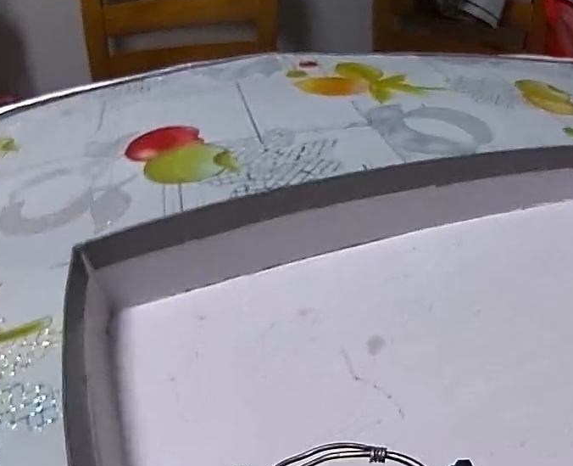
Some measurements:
pixel (x=101, y=365)-pixel (x=25, y=305) closer to camera:
Pixel (x=101, y=365)
pixel (x=143, y=416) compared to pixel (x=291, y=204), nearer:
Pixel (x=143, y=416)
d_depth(pixel (x=16, y=206), the shallow grey tray @ (x=83, y=386)):
14.7 centimeters
